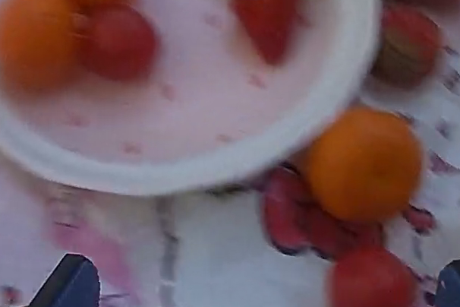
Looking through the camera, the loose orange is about 16.1 centimetres away.
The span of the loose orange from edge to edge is 4.5 centimetres.
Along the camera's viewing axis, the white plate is 18.7 centimetres out.
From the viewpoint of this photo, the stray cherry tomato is 13.8 centimetres away.
